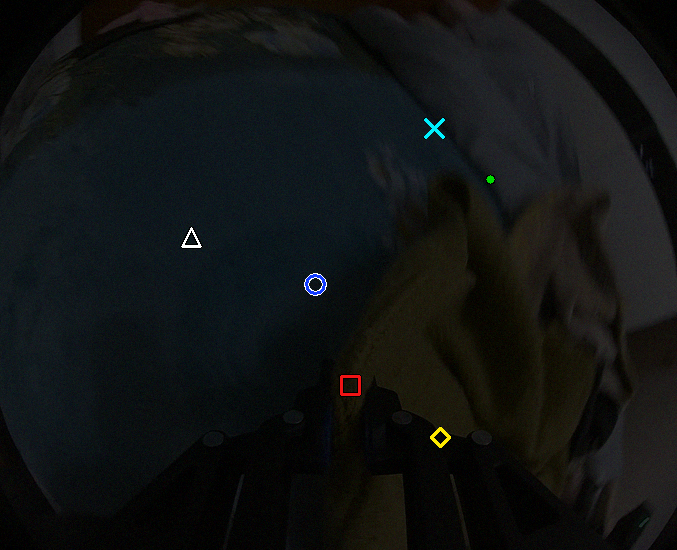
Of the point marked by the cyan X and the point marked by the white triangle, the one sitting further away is the point marked by the cyan X.
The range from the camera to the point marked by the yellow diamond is 6.8cm.
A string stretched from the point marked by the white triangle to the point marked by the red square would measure 17.4cm.
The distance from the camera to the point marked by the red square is 9.1cm.
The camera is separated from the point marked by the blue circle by 21.0cm.
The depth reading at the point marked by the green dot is 37.2cm.
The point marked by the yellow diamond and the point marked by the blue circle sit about 16.0cm from each other.
